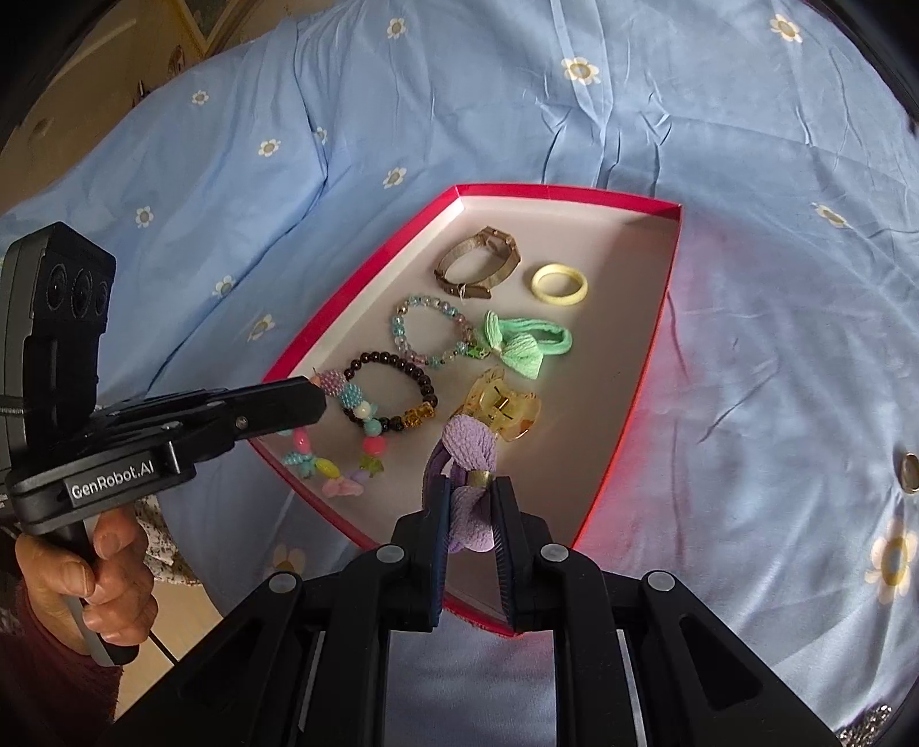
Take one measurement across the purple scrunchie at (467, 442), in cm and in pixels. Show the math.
Real size ≈ 5.0 cm
Edge pixels: (457, 551), (461, 415)
Size in pixels = √((461 - 457)² + (551 - 415)²) = 136 px
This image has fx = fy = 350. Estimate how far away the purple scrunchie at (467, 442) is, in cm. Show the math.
Depth = focal length × real size / size in pixels = 350 × 5.0 / 136 = 12.9 cm
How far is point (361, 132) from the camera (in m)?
0.50
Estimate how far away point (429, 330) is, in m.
0.23
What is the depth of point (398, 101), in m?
0.43
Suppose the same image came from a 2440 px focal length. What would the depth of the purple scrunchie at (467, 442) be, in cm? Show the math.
Depth = focal length × real size / size in pixels = 2440 × 5.0 / 136 = 89.7 cm
